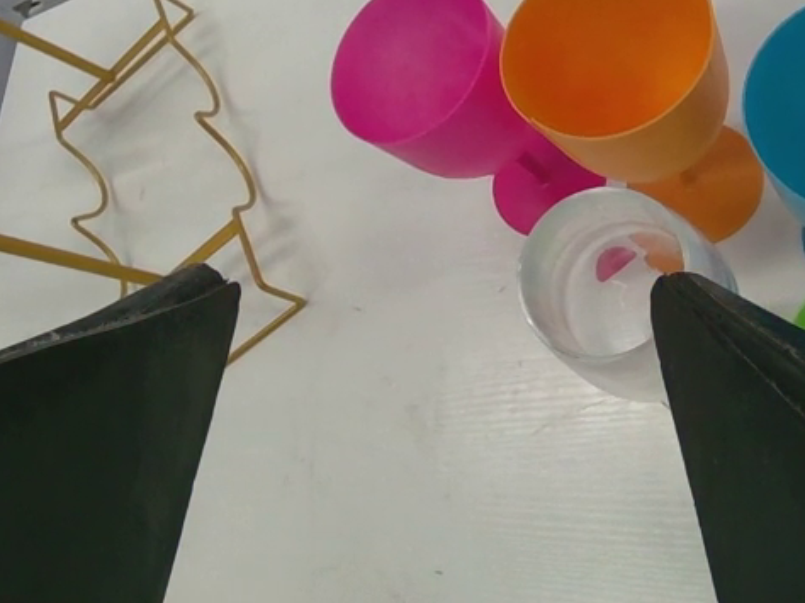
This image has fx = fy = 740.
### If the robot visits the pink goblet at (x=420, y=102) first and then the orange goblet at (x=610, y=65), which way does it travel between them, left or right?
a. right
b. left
a

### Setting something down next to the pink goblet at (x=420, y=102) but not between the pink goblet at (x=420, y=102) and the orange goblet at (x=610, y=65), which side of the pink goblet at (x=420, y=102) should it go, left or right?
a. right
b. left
b

